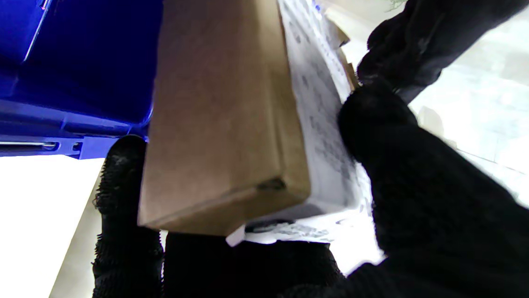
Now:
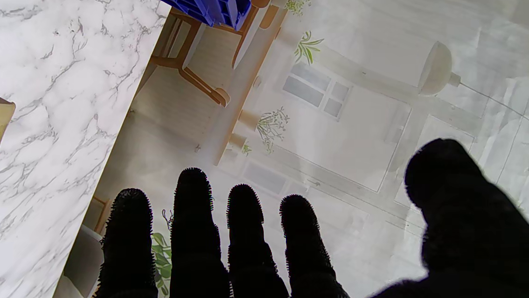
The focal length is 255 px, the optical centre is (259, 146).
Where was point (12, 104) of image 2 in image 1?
out of view
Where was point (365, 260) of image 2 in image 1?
out of view
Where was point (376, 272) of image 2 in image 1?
out of view
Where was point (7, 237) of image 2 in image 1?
out of view
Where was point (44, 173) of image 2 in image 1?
out of view
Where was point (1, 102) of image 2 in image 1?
out of view
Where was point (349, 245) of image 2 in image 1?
out of view
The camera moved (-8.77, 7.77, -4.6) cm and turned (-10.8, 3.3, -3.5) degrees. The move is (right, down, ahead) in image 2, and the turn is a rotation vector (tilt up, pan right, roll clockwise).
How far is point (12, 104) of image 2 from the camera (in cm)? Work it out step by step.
In image 1: out of view, so can't triangulate
Depth by eye ≈ 17.7 cm
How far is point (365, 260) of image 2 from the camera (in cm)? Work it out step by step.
In image 1: out of view, so can't triangulate
Depth by eye ≈ 57.2 cm
